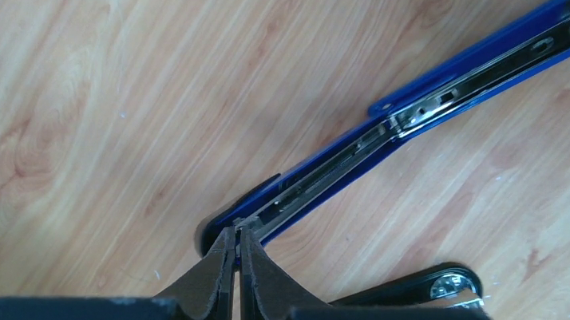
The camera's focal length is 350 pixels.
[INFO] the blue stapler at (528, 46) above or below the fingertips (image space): Above.
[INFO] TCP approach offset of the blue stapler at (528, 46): 107 mm.
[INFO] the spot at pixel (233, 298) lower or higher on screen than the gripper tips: Lower.
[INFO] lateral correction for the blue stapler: Right.
